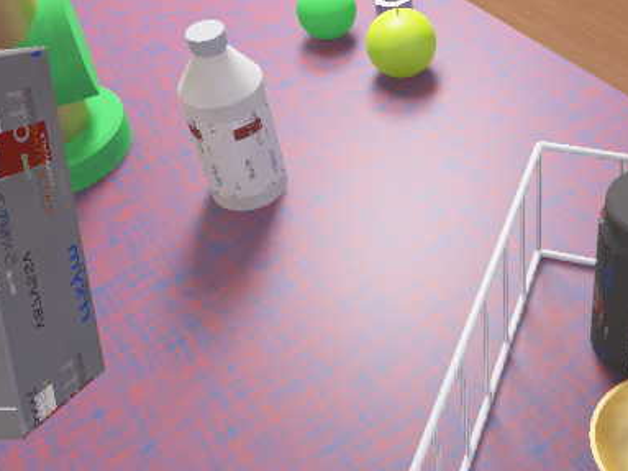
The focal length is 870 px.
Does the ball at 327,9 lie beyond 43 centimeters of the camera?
yes
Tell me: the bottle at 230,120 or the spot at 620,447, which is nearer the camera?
the spot at 620,447
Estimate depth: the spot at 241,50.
approximately 92.7 centimeters
